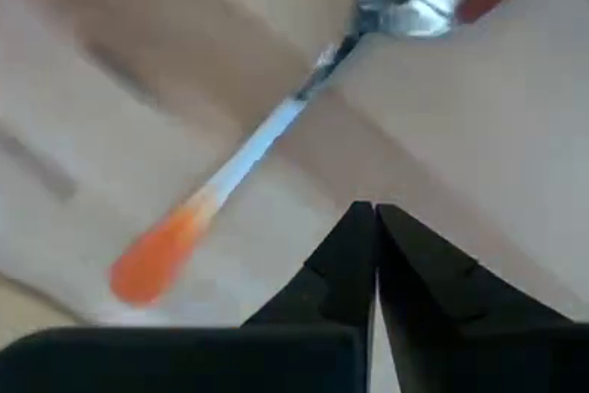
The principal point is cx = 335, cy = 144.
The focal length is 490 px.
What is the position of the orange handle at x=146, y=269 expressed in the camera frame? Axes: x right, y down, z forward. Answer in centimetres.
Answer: (-7.1, 4.7, 18.4)
